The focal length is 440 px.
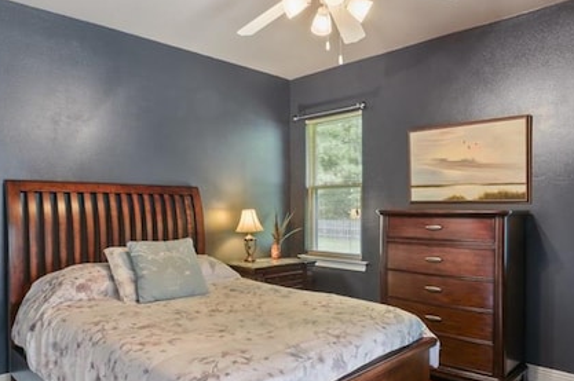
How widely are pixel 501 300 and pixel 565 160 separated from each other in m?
1.09

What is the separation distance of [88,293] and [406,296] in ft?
7.55

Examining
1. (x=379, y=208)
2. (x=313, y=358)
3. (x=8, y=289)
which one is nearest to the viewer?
(x=313, y=358)

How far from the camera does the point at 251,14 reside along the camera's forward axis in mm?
3301

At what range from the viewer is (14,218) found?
9.21 feet

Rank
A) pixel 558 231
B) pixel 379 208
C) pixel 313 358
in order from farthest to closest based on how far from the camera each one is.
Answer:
pixel 379 208
pixel 558 231
pixel 313 358

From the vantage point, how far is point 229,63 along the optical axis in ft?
14.4

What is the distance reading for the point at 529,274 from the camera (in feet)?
11.1

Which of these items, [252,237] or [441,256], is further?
[252,237]

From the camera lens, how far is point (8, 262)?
110 inches

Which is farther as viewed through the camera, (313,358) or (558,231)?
(558,231)

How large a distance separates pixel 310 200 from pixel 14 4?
313cm

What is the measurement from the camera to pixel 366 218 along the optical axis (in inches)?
170

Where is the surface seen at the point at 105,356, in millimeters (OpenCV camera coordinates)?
(-764, 700, 1778)

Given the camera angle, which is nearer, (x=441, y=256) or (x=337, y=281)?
(x=441, y=256)

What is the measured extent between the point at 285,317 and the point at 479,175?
7.10ft

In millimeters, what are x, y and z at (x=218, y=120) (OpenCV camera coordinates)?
(-671, -669, 4277)

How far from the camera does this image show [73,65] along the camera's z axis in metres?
3.28

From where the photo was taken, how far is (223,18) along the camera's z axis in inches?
132

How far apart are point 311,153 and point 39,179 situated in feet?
8.95

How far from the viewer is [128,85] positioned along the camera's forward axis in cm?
360

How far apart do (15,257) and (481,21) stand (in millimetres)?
3750

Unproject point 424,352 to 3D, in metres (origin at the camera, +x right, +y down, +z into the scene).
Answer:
(0.75, 0.89, 2.45)
